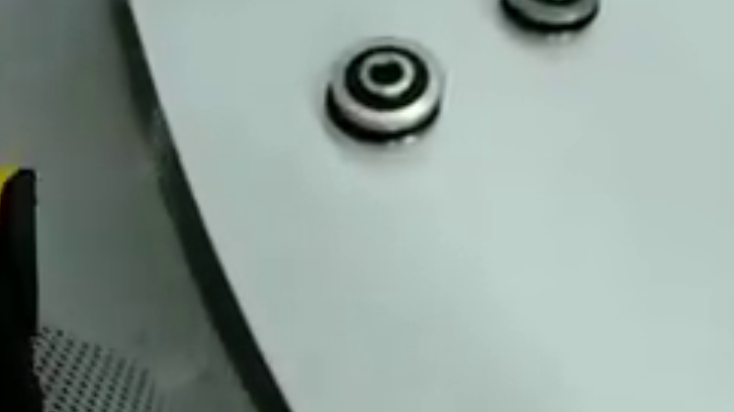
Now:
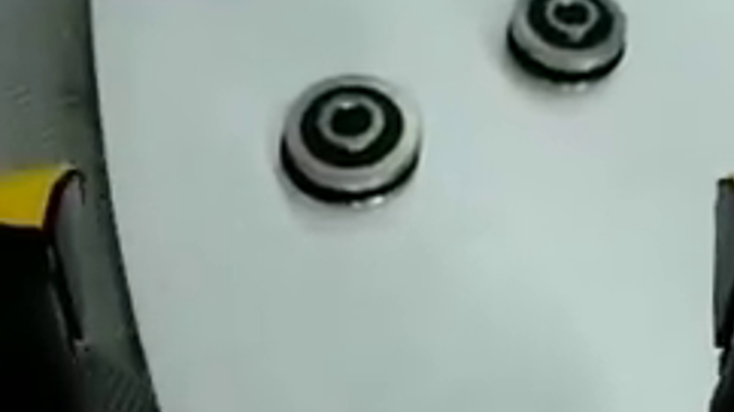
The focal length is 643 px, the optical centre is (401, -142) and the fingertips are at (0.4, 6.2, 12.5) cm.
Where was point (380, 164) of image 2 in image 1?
[412, 108]
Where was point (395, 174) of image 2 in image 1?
[425, 116]
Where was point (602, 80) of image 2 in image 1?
[583, 30]
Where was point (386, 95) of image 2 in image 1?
[412, 52]
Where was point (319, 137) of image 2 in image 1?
[361, 87]
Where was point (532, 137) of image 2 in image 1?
[531, 83]
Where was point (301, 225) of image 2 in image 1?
[350, 165]
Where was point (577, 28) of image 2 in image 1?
out of view
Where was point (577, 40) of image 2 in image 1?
out of view
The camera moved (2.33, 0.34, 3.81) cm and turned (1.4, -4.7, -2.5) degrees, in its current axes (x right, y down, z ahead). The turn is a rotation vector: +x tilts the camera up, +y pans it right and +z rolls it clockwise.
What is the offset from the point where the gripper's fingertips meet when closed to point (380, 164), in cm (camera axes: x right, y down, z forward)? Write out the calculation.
Match in image 1: (412, 108)
Lens distortion: large, but it has little effect on this depth
With the camera's turn undone = (412, 108) rotated by (-1.4, 4.7, 2.5) degrees = (454, 129)
Shift in x = 454 - 380 = 74 px
Pixels from centre = 454 - 401 = 53 px
Depth = (focal length * move right - pixels from centre * move ahead) / shift = (643 * 2.33 - 53 * 3.81) / 74 = (1498.19 - 201.93) / 74 = 1296.26 / 74 = 17.5 cm
Right of the camera ~ -0.6 cm
Down from the camera ~ 9.0 cm
Offset = (right, down, depth) - fingertips = (-0.6, 9.0, 17.5) - (0.4, 6.2, 12.5) = (-1.0, 2.8, 5.0) cm
Is that point where the fingertips would close? no
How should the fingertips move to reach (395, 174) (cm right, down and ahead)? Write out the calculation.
Match in image 1: (425, 116)
Lens distortion: large, but it has little effect on this depth
With the camera's turn undone = (425, 116) rotated by (-1.4, 4.7, 2.5) degrees = (467, 138)
Shift in x = 467 - 395 = 72 px
Pixels from centre = 467 - 401 = 66 px
Depth = (focal length * move right - pixels from centre * move ahead) / shift = (643 * 2.33 - 66 * 3.81) / 72 = (1498.19 - 251.46) / 72 = 1246.73 / 72 = 17.3 cm
Right of the camera ~ -0.2 cm
Down from the camera ~ 9.3 cm
Offset = (right, down, depth) - fingertips = (-0.2, 9.3, 17.3) - (0.4, 6.2, 12.5) = (-0.6, 3.1, 4.8) cm
Is that point where the fingertips would close? no
